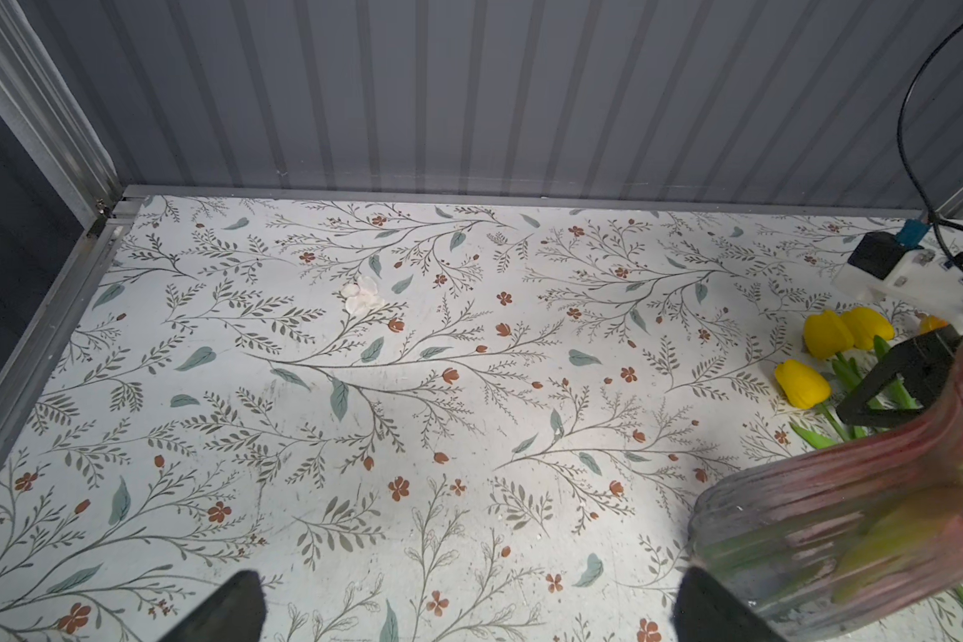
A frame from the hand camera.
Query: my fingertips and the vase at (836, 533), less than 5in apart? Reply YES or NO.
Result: NO
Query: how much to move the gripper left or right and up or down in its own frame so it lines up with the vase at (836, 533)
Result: 7.4in to the right and 3.4in down
